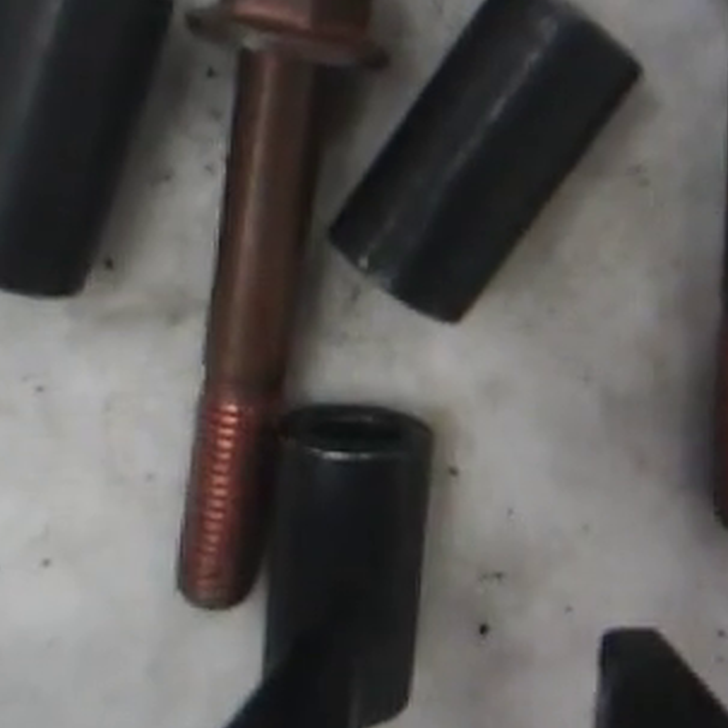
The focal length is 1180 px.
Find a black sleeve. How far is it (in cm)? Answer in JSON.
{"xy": [349, 553], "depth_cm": 12.8}
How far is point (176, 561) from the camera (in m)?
0.14
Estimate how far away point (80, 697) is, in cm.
14.6
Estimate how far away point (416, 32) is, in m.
0.13
